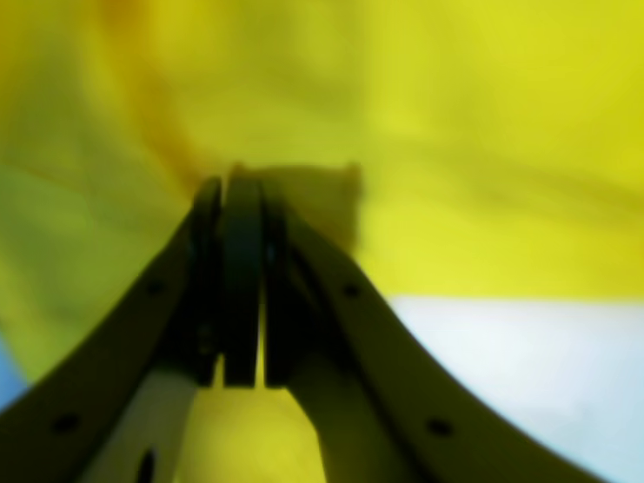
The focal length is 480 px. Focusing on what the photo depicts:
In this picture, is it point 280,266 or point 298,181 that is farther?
point 298,181

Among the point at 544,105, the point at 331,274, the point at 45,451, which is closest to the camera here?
the point at 45,451

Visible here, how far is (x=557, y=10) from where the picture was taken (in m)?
0.12

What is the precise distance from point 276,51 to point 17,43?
0.274ft

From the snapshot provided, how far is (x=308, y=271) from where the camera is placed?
8.9 centimetres

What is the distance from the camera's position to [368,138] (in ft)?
0.43

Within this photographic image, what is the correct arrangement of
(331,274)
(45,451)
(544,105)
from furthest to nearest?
(544,105) > (331,274) > (45,451)

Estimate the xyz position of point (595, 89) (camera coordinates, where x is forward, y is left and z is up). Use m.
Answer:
(0.124, -0.063, 0.036)

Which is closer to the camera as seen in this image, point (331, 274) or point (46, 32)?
point (331, 274)

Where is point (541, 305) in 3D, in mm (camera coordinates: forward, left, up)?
(137, -58, -17)

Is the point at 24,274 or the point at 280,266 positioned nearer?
the point at 280,266

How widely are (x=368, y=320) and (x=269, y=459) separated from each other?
0.324 feet

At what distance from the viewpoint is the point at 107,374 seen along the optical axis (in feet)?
0.20

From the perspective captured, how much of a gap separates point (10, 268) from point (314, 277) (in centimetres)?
12.6

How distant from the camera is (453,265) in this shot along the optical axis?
5.42 inches

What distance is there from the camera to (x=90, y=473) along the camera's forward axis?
0.161 feet

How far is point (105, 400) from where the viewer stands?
0.06 m

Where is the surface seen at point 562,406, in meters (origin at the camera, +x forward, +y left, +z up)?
(0.144, -0.067, -0.047)

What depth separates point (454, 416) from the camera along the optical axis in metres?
0.06

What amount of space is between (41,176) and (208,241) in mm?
85

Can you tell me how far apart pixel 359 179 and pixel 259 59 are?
0.04m

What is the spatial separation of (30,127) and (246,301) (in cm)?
10.4

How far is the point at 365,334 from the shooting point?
7.5 centimetres
